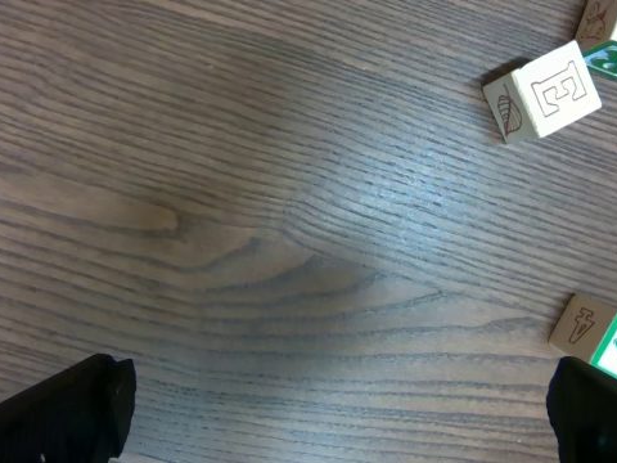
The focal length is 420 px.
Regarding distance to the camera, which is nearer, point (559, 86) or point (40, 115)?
point (559, 86)

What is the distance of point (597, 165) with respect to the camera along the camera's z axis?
20.2cm

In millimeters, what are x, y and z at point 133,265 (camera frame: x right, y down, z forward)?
(-83, 16, 200)

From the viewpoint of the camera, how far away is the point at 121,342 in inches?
7.99

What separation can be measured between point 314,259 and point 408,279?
47mm

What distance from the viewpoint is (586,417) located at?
7.7 centimetres

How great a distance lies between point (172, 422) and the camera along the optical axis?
0.21 m

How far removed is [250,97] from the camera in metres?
0.20

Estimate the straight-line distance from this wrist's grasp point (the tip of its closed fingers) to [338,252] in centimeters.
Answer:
11.0

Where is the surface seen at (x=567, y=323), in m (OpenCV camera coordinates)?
(0.129, 0.046, 0.201)

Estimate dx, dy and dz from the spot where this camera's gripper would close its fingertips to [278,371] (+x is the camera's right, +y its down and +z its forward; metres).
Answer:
(-0.018, 0.035, 0.111)

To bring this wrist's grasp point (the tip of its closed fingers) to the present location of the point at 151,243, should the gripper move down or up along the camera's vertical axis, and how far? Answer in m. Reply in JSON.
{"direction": "up", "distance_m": 0.028}

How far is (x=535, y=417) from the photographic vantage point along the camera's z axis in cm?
21.2

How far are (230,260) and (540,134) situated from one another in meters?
0.15

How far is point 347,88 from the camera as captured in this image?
19.5 cm

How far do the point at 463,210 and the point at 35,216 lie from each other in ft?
0.66

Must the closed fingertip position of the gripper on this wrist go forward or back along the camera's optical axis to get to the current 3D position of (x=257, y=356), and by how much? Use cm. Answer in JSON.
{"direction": "forward", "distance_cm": 11.0}

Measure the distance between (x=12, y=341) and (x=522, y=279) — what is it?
25.0 centimetres

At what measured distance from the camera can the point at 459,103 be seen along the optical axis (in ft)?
0.65

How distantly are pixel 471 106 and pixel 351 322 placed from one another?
0.393 ft

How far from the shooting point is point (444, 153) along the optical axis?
0.20 m

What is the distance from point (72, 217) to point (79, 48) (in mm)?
77

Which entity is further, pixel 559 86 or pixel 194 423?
pixel 194 423

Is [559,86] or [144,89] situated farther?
[144,89]

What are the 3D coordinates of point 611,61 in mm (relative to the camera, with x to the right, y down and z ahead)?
(138, -77, 182)
